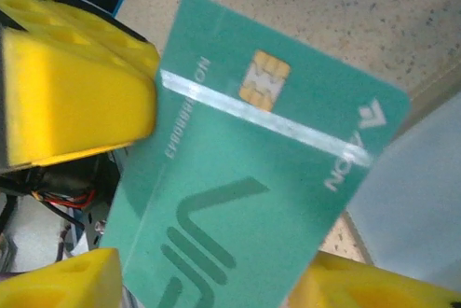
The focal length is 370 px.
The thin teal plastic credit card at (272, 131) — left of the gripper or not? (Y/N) N
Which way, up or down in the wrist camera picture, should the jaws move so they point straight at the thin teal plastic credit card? up
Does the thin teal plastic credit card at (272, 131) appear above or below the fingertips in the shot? above
